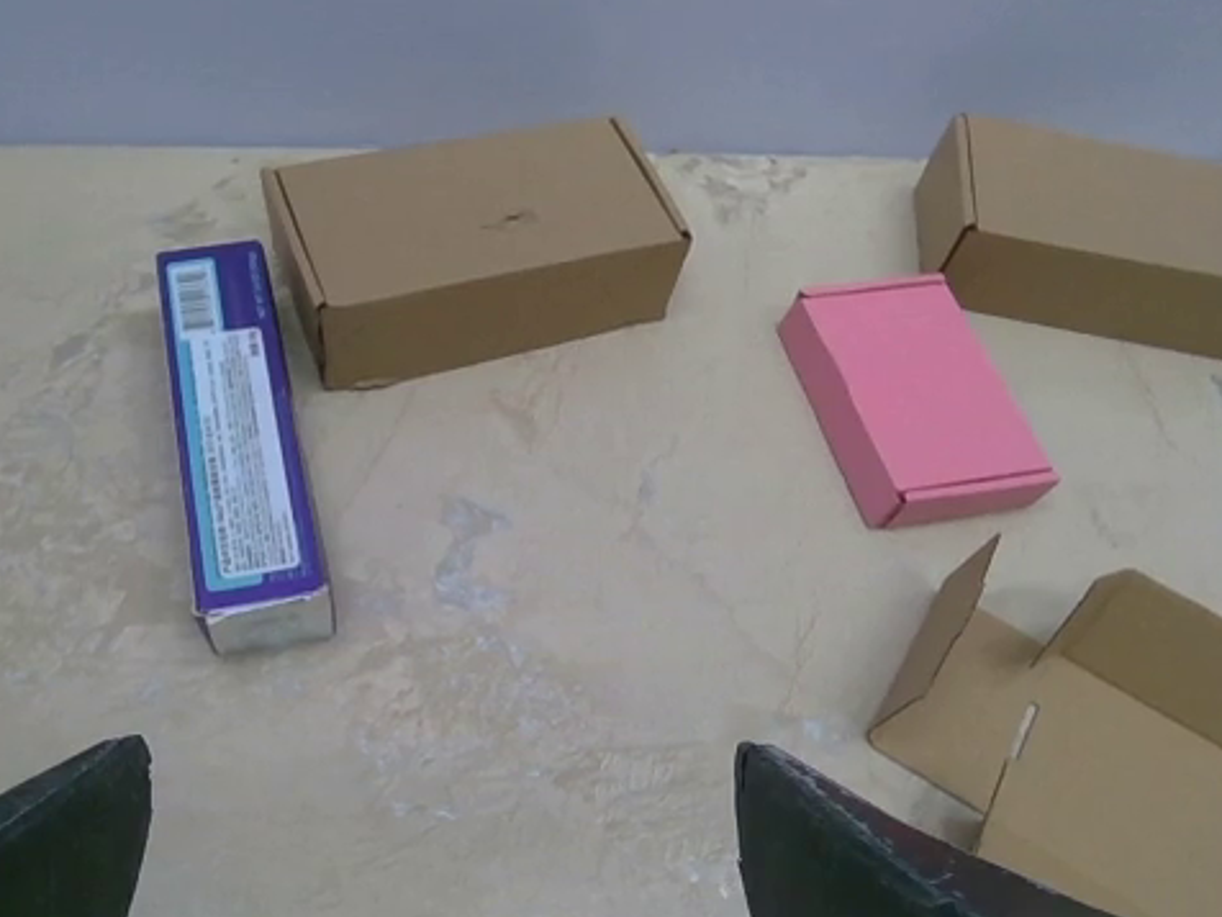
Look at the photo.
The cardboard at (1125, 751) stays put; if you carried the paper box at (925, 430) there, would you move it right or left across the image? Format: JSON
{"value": "right"}
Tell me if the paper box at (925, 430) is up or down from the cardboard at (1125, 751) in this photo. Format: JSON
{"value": "up"}
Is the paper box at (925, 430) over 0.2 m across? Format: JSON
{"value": false}
